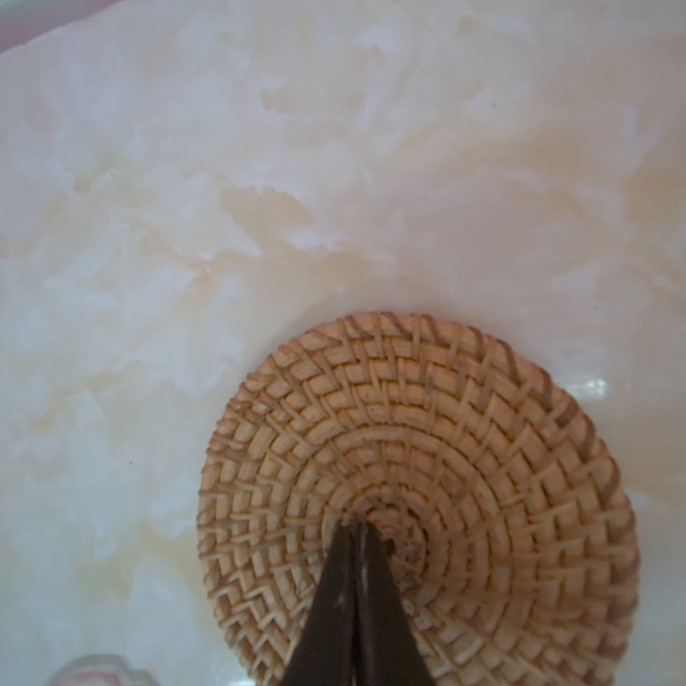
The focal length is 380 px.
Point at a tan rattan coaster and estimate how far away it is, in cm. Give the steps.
Pixel: (417, 439)
Edge pixels: (199, 498), (627, 498)
Span in pixels = 627 - 199 = 428 px
Real span: about 10.5 cm
Distance = focal length * real span / span in pixels = 380 * 10.5 / 428 = 9.3 cm
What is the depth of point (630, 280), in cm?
8.9
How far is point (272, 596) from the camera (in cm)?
10.0
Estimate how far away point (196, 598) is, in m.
0.112
